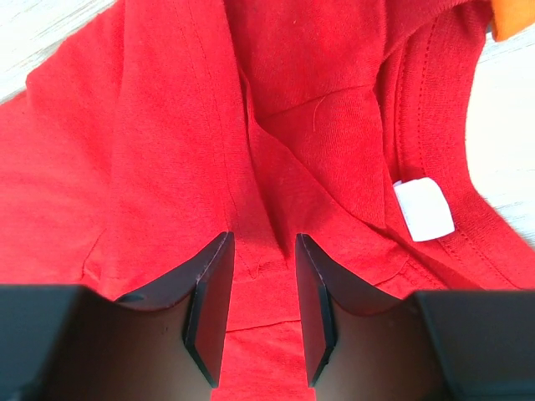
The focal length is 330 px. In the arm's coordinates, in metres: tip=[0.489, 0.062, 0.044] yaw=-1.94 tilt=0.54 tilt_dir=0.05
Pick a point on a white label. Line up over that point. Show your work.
White label: at (425, 209)
Going straight down, the gripper lands at: (269, 227)
Error right in the picture ≈ 0.068 m
Error up in the picture ≈ 0.019 m
Picture right, in the arm's axes = (cos(yaw), sin(yaw)) = (cos(-1.94), sin(-1.94)) = (-0.361, -0.933)
Picture up, in the arm's axes = (-sin(yaw), cos(yaw)) = (0.933, -0.361)
Move = error right · picture right + error up · picture up = 0.068 · (-0.361, -0.933) + 0.019 · (0.933, -0.361) = (-0.007, -0.070) m
Target = tip + move = (0.489, 0.062) + (-0.007, -0.070) = (0.482, -0.008) m
Length of the move = √((-0.007)² + (-0.070)²) = 0.070 m
Lined up before the move (within 0.02 m)? 0.070 ≥ 0.02, so no
